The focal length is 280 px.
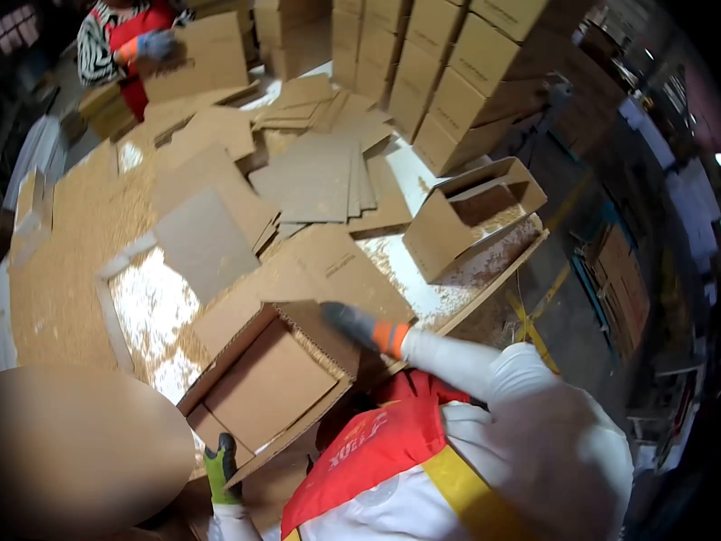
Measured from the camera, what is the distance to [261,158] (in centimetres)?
75.3

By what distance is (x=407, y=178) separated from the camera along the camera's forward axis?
2.597ft

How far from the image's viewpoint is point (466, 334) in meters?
1.563

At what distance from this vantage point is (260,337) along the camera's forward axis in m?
0.377

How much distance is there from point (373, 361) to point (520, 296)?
161.7 cm

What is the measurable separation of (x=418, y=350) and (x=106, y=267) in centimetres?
81.2

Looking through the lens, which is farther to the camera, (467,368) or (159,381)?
(159,381)

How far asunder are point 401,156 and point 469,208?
1.042ft

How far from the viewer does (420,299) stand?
682mm

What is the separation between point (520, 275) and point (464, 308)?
142.2 centimetres

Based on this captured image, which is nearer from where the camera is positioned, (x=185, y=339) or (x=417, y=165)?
(x=185, y=339)

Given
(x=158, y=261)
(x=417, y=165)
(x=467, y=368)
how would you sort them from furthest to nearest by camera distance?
(x=417, y=165) → (x=158, y=261) → (x=467, y=368)

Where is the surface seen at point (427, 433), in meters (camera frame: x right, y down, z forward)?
(0.068, 0.156, 0.228)

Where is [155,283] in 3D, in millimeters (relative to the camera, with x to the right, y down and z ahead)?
(-555, 40, 601)

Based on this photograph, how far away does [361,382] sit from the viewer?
58.2 centimetres

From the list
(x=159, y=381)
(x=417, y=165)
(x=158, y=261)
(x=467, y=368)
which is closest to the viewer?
(x=467, y=368)

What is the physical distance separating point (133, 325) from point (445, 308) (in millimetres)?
842

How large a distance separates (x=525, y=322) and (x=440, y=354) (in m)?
1.635

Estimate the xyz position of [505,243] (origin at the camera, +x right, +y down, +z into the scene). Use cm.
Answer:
(45.6, -8.0, 77.9)

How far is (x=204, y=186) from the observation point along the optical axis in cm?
57.9

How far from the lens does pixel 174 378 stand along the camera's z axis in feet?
1.769

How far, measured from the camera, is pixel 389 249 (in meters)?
0.710
